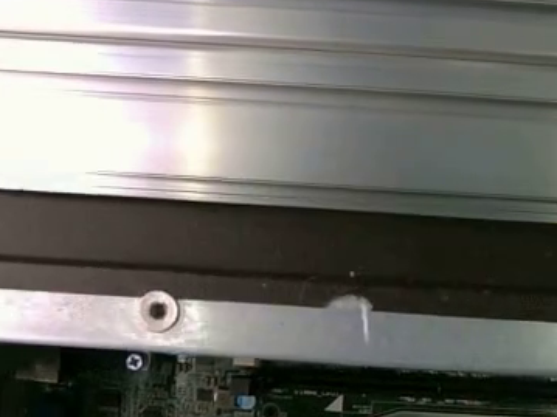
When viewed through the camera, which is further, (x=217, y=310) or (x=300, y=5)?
(x=300, y=5)

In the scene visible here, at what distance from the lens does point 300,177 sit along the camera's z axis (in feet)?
0.803

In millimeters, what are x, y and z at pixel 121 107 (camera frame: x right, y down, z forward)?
(-61, -40, 253)

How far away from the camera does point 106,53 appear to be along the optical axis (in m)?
0.254

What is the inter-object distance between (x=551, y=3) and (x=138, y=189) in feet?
0.588

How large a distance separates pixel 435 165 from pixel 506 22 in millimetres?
63

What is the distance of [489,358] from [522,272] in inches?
0.44

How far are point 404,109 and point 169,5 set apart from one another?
0.101 meters

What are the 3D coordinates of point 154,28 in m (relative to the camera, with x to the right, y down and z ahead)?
(-0.048, -0.071, 0.252)

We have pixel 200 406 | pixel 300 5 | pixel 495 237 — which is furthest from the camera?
pixel 300 5

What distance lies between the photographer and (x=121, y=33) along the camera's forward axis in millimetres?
253

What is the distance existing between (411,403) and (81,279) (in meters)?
0.168

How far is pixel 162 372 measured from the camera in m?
0.225

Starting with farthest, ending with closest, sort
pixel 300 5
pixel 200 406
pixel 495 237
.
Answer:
pixel 300 5 → pixel 200 406 → pixel 495 237

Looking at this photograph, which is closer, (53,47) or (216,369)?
(216,369)

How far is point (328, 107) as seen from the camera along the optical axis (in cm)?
24.3

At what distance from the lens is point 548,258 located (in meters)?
0.070

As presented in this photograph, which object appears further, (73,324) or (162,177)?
(162,177)

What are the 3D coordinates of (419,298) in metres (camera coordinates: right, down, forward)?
(0.017, 0.011, 0.072)

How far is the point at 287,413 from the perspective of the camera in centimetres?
22.0

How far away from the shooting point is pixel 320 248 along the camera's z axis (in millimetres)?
72

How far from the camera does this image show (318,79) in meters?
0.244

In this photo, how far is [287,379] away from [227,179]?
0.267 feet
